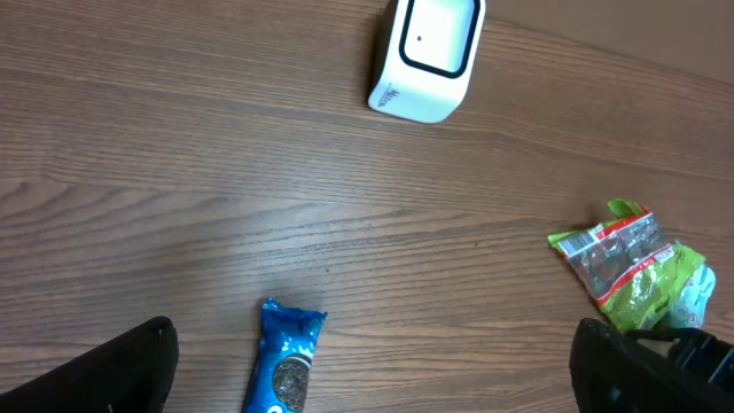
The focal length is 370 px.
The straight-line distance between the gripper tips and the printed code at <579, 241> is four hundred twenty-two millimetres.
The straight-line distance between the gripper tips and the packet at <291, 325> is two hundred thirty-five millimetres.
